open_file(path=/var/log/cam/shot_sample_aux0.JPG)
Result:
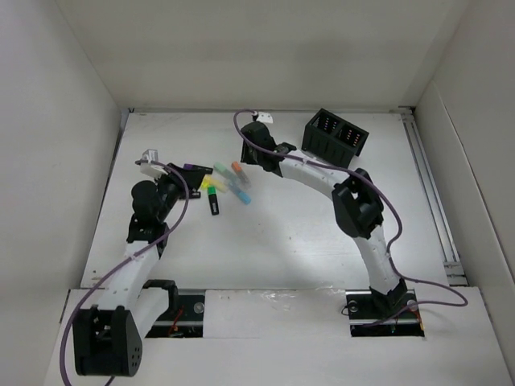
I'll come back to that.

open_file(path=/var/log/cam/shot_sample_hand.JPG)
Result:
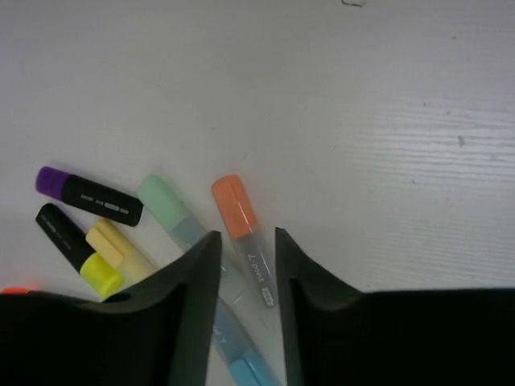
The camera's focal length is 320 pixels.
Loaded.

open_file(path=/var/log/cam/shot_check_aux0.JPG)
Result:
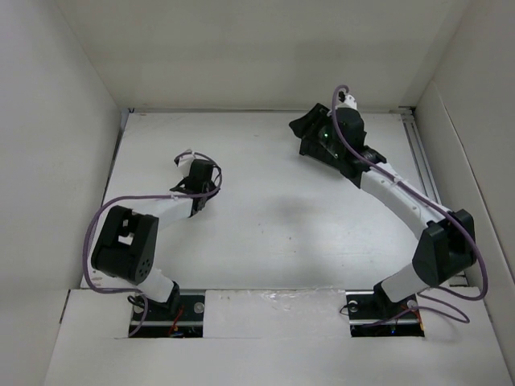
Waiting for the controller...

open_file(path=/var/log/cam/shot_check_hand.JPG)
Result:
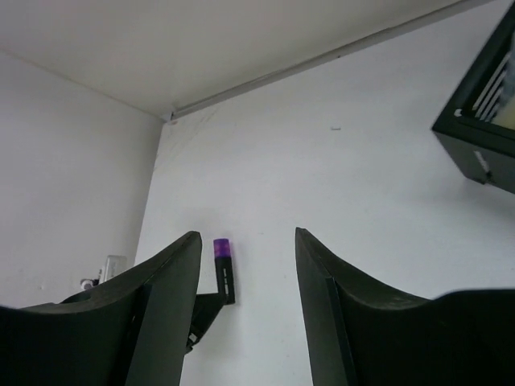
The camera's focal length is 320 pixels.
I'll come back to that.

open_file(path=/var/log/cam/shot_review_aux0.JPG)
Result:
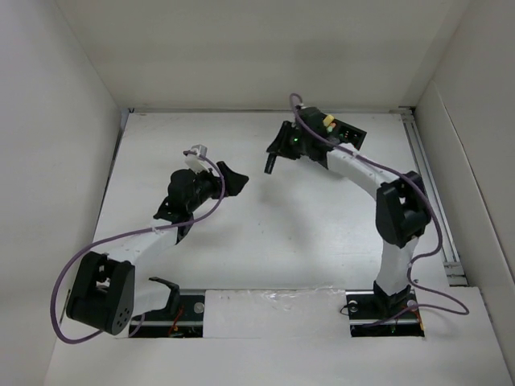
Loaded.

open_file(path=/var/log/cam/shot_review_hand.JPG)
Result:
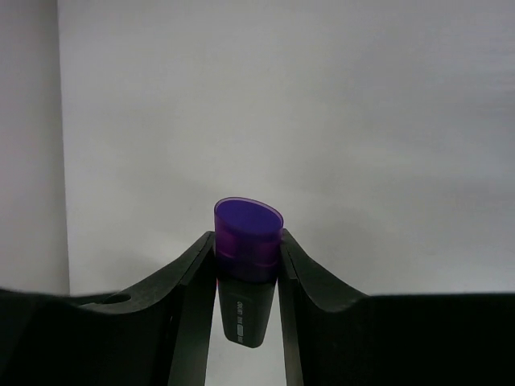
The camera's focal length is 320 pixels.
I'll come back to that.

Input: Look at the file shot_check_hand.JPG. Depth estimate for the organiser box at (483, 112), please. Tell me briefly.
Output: About 24.6 cm.
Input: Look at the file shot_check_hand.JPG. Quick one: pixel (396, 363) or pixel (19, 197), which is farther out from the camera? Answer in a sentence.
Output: The farther one is pixel (19, 197).
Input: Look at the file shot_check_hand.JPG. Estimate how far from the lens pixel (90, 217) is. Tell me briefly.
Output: Close to 73.1 cm.
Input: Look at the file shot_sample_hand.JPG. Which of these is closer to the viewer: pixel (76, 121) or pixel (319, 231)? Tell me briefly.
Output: Pixel (319, 231), I think.
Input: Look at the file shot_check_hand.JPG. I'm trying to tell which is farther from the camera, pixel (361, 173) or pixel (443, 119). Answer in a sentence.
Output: Pixel (361, 173) lies farther out.
